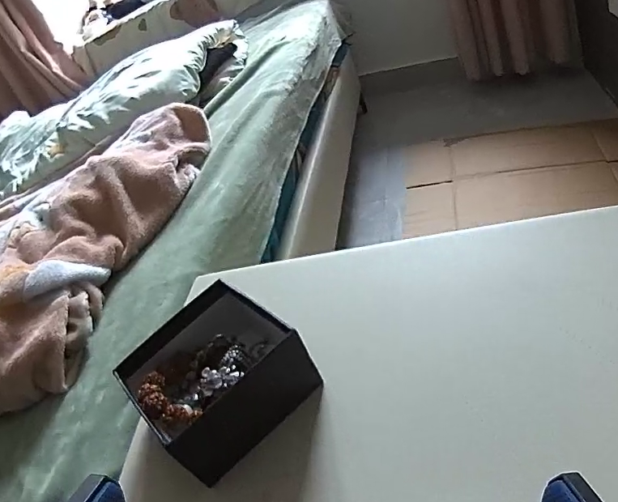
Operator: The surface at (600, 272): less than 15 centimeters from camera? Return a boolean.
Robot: False
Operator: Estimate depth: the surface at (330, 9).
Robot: Around 149.4 centimeters
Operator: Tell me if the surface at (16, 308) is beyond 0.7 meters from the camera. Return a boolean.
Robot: False
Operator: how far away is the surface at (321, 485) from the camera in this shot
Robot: Around 28.9 centimeters
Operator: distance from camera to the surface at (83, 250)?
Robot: Around 57.4 centimeters
